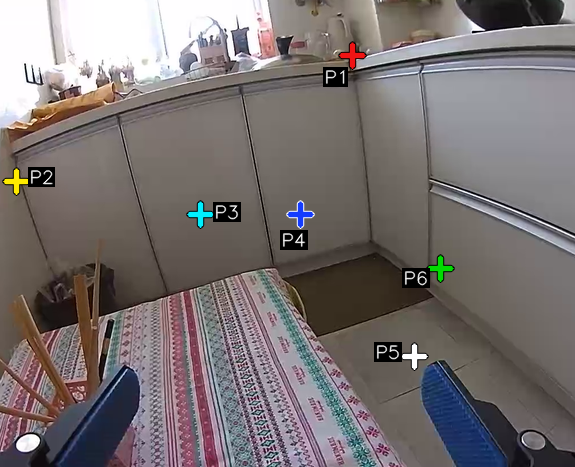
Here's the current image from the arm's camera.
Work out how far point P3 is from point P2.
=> About 66.1 centimetres.
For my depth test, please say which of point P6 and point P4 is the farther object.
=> Point P4.
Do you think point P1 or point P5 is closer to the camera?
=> Point P5.
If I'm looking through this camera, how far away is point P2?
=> About 91.2 centimetres.
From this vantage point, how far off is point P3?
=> About 115.6 centimetres.
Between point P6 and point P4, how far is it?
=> About 52.5 centimetres.
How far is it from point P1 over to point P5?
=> About 114.4 centimetres.
